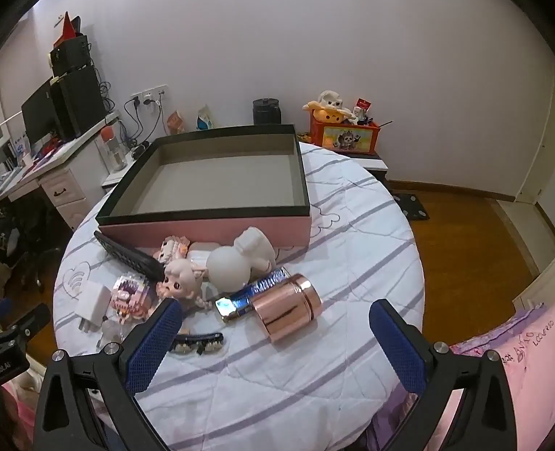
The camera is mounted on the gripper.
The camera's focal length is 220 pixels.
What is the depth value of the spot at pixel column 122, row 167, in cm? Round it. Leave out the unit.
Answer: 97
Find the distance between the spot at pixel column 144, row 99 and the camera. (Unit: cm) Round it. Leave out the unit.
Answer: 95
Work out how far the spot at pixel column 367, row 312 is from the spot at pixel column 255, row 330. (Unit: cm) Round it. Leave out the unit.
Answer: 11
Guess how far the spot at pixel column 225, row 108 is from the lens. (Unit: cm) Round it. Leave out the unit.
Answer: 109
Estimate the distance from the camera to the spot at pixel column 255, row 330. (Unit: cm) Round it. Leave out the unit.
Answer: 19
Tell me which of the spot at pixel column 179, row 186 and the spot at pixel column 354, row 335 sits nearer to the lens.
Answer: spot at pixel column 354, row 335
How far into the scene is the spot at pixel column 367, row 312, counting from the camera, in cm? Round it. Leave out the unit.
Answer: 20
